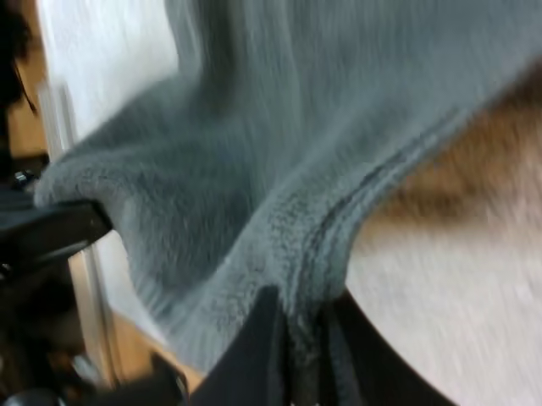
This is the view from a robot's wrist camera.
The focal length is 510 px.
Point (336, 79) sits 0.258 m from the camera.
Of the two, point (102, 343) and point (334, 39), the one nearest the camera is point (334, 39).
From the lens, point (278, 71) is about 0.288 m away.
From the look of it, point (174, 60) is 0.362 m from the camera.
A string stretched from point (518, 86) to point (334, 39) would measure 0.100 m.
In this photo, of point (334, 97) and point (518, 86), the one closer to the camera is point (518, 86).
The distance from point (278, 71) to point (174, 60) is 0.107 m.
The vector from point (334, 97) to point (102, 343) has a length of 0.486 m.
